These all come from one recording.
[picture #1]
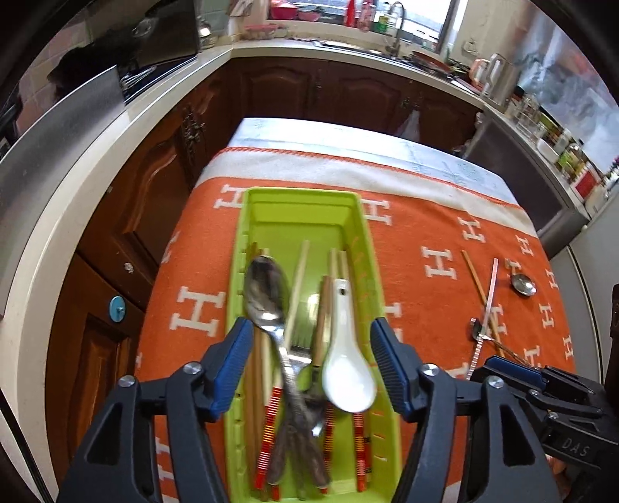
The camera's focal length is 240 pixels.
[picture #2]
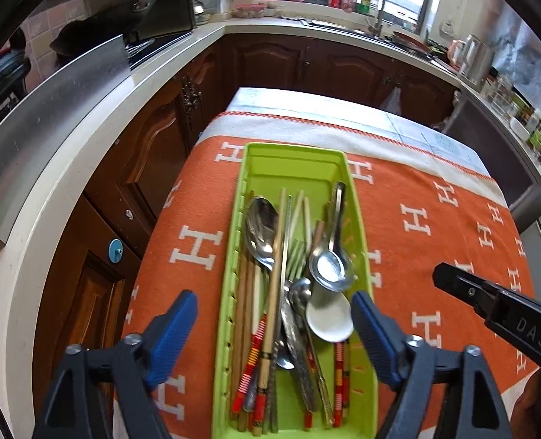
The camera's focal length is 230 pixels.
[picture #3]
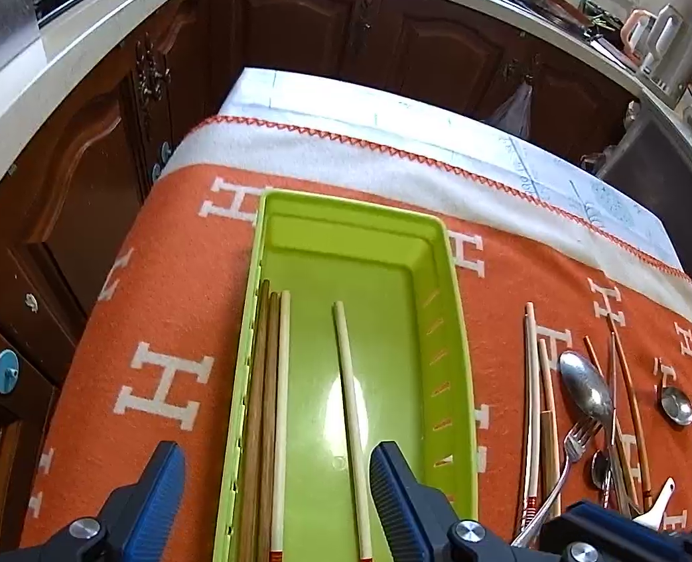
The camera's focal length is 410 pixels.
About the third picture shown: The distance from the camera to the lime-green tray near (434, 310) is 9.8 in.
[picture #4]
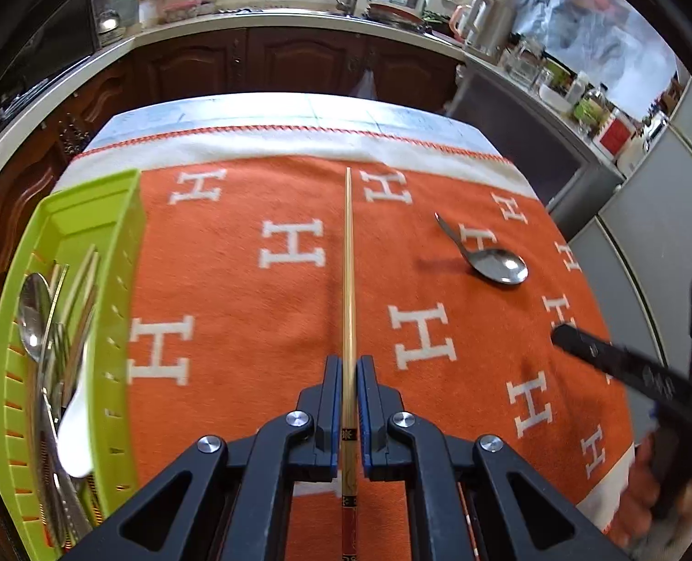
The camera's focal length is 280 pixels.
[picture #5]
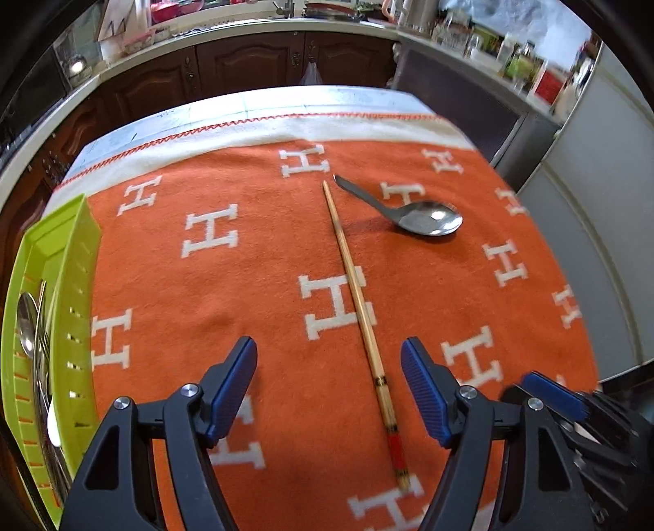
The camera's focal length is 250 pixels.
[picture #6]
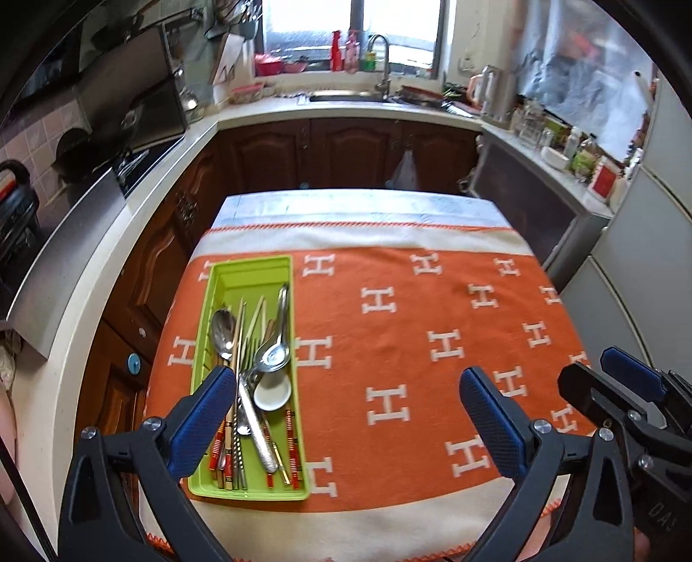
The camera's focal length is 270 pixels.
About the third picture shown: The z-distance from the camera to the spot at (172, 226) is 10.6 in.
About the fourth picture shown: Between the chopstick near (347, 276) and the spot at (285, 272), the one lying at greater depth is the spot at (285, 272).
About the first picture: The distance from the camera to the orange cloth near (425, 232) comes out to 11.5 in.
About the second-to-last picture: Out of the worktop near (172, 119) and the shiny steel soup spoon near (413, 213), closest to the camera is the shiny steel soup spoon.
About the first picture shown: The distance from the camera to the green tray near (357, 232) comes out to 9.2 in.
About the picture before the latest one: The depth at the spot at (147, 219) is 7.3 in.
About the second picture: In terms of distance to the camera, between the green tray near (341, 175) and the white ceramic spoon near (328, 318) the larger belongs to the green tray.
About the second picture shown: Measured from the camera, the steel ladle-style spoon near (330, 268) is 7.7 in away.
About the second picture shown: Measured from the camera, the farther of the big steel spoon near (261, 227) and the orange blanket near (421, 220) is the orange blanket.
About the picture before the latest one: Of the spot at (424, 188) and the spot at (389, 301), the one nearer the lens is the spot at (389, 301).
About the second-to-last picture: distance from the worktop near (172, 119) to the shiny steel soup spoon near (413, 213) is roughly 15.1 in
